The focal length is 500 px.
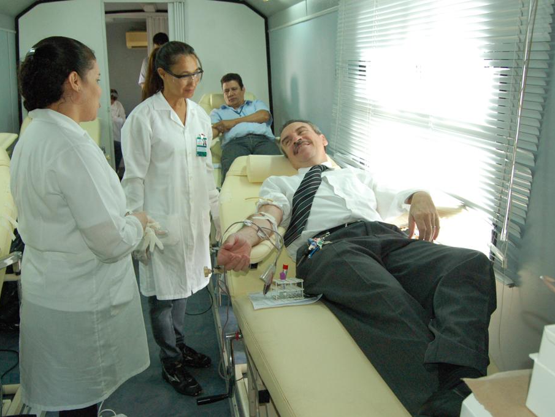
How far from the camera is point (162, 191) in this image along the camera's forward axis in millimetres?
2156

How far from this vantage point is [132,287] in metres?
1.66

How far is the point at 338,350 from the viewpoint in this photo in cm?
144

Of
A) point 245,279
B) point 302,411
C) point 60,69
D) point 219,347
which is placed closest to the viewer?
point 302,411

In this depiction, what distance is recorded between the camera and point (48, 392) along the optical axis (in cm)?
155

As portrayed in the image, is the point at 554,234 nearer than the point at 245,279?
Yes

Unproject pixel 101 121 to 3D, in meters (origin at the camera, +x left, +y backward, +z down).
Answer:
(1.76, -5.00, -0.87)

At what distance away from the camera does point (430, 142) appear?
87.3 inches

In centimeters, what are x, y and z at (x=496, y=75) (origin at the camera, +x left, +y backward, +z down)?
(-76, -175, -46)

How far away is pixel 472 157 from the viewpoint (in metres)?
1.92

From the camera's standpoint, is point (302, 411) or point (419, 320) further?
point (419, 320)

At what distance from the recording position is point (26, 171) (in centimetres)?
136

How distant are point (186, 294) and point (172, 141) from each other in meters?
0.68

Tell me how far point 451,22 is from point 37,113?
5.12ft

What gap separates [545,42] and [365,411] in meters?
1.21

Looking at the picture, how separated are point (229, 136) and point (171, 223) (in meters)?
1.98

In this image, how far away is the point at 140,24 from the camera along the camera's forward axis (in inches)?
318

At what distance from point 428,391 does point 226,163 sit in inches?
112

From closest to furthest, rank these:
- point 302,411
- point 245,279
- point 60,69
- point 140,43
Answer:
point 302,411, point 60,69, point 245,279, point 140,43

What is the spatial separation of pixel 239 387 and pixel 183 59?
1416mm

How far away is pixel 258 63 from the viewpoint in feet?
17.5

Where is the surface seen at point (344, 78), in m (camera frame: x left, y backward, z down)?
(-0.43, -3.22, -0.84)

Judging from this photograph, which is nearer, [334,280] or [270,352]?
[270,352]
